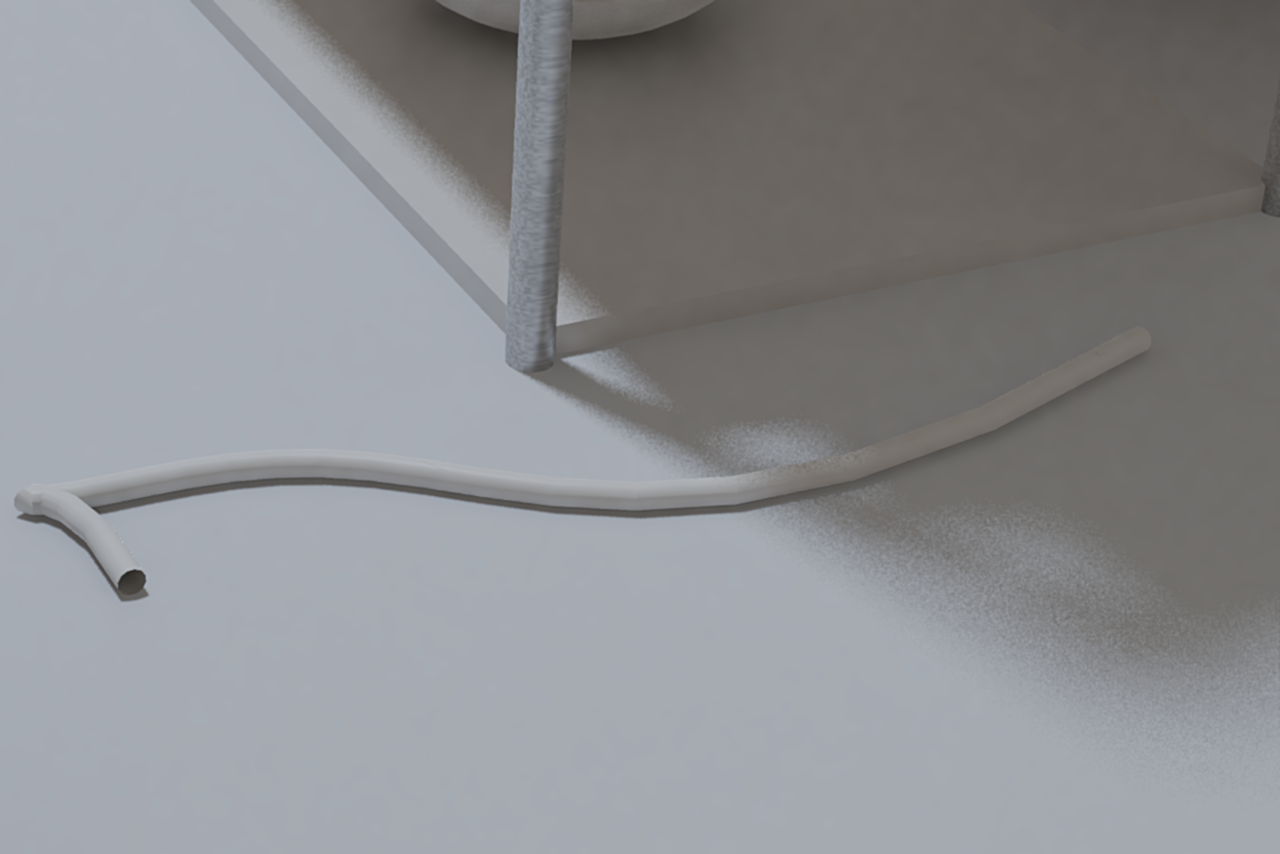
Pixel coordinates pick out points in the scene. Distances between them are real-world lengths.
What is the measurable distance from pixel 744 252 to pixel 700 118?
78mm

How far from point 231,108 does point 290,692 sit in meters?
0.27

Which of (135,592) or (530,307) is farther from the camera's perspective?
(530,307)

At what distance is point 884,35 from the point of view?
0.87m

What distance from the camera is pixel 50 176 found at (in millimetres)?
781

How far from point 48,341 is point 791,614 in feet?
0.65

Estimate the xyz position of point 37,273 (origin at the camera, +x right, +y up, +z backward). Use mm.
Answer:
(-148, 38, -735)

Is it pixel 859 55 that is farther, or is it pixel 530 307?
pixel 859 55

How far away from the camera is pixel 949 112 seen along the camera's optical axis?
0.83m

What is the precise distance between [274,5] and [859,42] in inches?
6.67

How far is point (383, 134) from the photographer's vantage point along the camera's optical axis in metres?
0.80

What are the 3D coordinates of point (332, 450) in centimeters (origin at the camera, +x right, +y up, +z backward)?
(-6.8, -0.5, -66.1)

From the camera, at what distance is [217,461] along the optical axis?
0.65 metres

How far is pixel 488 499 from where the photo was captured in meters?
0.66

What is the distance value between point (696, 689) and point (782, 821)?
4.4cm

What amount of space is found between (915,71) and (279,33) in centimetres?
18.1

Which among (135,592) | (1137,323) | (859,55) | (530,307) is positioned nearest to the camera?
(135,592)

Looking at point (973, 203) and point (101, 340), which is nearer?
point (101, 340)

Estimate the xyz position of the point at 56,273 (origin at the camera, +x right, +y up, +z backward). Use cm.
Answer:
(-14.3, 3.8, -73.6)

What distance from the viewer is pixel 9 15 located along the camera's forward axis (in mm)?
867

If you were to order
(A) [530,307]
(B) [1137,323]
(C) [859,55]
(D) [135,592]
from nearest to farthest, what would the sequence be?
(D) [135,592]
(A) [530,307]
(B) [1137,323]
(C) [859,55]

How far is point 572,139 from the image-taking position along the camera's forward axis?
2.627ft

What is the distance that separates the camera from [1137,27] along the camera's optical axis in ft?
2.99
